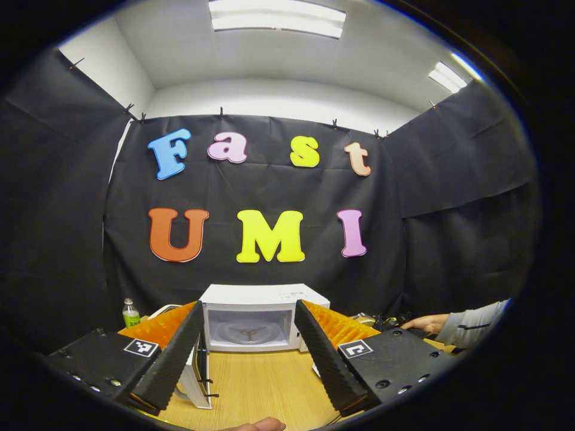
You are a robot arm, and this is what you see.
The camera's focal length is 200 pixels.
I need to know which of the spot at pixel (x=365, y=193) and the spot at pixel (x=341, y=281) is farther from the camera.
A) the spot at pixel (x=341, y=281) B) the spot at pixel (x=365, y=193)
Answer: B) the spot at pixel (x=365, y=193)
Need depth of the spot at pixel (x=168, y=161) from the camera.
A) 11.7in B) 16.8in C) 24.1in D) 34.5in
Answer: D) 34.5in
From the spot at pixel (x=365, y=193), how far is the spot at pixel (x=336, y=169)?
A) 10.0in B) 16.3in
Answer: A) 10.0in
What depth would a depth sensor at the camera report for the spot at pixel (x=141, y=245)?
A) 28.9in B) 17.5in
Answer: A) 28.9in
